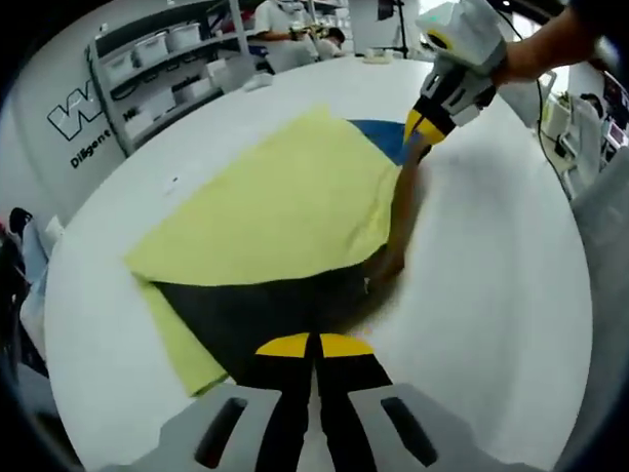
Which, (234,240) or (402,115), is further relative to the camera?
(402,115)

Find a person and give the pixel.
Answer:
(278,18)

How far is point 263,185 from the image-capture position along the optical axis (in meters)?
0.230

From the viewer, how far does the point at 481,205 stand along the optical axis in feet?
0.557

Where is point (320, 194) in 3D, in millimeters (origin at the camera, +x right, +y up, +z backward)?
(6, 39, -202)

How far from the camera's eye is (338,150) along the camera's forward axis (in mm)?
247

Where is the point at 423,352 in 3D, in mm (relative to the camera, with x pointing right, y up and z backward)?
(66, -71, -107)

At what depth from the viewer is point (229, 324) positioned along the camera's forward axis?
127mm

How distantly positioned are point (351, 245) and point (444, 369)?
109 millimetres

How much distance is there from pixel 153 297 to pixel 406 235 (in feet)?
0.762

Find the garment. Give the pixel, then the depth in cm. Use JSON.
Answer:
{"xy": [284, 199], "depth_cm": 20.7}

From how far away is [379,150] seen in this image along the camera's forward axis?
237 mm

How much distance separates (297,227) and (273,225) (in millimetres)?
22

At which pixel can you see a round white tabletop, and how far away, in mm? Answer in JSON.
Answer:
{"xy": [479, 254], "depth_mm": 139}

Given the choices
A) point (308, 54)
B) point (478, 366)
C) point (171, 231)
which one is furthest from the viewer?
point (308, 54)

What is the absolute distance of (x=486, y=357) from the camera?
0.090 meters

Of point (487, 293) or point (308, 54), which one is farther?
point (308, 54)

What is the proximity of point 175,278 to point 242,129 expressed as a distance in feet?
1.098

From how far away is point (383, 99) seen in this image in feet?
1.322

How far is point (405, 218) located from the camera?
0.565ft
